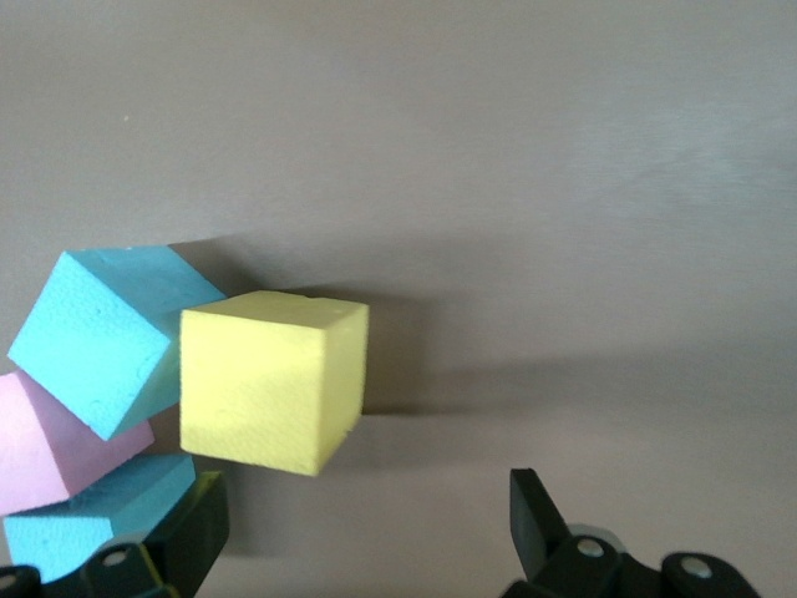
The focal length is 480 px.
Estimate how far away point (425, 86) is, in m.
0.217
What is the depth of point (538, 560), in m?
0.117
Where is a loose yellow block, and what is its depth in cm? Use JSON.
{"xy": [268, 380], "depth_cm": 18.3}
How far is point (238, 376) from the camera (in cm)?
18.5
